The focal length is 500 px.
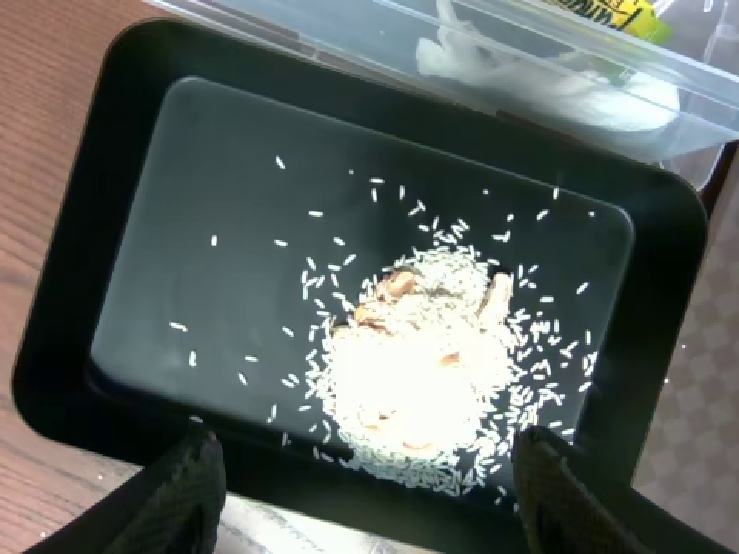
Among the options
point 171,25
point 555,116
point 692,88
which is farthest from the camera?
point 555,116

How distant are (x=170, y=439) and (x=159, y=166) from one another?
0.134 metres

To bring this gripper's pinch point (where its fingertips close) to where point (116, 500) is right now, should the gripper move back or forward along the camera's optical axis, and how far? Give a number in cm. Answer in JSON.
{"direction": "back", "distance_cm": 3.0}

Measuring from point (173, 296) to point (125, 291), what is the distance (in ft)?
0.079

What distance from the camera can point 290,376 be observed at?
251 millimetres

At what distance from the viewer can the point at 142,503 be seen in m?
0.065

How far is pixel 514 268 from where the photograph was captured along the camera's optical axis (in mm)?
253

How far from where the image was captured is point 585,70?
0.606 ft

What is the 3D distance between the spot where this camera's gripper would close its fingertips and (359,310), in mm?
153

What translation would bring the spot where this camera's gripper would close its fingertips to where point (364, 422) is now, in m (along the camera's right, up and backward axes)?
(-0.001, -0.038, -0.151)

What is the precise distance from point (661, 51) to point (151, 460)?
0.247 m

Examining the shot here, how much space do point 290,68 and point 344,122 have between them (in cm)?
4.1

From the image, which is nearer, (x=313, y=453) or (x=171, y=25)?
(x=171, y=25)

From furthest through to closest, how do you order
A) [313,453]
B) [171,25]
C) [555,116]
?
[313,453] → [555,116] → [171,25]

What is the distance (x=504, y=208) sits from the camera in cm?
25.2

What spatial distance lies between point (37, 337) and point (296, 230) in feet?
0.406

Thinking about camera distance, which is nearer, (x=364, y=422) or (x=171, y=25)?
(x=171, y=25)

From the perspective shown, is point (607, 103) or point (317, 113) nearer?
point (607, 103)

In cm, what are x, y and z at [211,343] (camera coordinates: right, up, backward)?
(-7.9, -3.4, -25.0)

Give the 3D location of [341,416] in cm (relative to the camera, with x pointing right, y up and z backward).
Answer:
(-1.4, -7.0, -25.0)

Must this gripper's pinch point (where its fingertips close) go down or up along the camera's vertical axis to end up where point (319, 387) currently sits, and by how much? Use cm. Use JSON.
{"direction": "down", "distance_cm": 2.1}

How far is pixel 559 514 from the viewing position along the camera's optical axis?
77 millimetres

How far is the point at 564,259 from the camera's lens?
254mm

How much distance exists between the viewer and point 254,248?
249mm

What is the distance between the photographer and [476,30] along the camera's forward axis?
0.183 meters

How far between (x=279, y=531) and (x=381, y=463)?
64mm

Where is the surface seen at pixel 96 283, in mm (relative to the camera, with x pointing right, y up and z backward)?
(-133, -3, -241)
